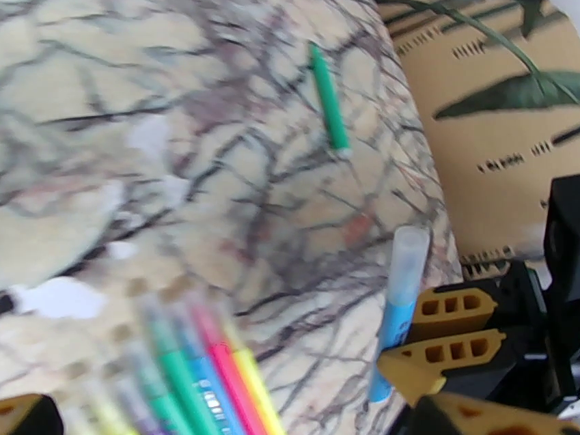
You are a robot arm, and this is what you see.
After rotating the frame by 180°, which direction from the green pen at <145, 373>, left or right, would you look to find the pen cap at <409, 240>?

left

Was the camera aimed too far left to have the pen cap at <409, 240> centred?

yes

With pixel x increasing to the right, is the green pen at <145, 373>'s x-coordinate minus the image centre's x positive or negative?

negative

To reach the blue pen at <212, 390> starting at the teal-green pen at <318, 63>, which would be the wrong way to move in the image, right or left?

right

